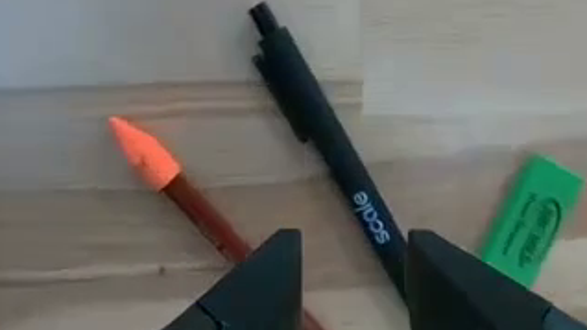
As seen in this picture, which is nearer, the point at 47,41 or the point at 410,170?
the point at 47,41

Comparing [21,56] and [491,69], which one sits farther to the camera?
[491,69]

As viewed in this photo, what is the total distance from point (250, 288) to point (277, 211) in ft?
0.353

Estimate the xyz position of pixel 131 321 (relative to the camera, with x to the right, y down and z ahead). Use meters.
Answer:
(-0.050, 0.048, 0.186)

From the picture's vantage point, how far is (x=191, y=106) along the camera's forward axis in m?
0.179

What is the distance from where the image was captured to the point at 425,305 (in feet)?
0.299

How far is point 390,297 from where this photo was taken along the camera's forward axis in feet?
0.647

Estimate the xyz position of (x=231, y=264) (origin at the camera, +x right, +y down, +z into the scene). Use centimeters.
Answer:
(-1.9, 3.1, 18.8)

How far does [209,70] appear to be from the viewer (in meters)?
0.178

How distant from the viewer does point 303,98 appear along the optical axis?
18.1 cm

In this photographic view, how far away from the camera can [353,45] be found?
0.602ft

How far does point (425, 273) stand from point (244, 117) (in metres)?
0.103

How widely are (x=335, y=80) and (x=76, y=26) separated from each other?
0.077 m

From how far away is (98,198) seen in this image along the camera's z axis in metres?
0.179

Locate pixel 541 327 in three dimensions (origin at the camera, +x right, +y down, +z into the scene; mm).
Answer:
(29, 19, 68)

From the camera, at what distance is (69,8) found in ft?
0.559

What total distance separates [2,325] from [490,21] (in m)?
0.177

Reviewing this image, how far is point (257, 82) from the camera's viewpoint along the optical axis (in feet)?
0.594

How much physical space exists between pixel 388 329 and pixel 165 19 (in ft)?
0.399

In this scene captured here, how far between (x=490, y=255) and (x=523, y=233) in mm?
13

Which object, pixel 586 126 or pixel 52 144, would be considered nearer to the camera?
pixel 52 144
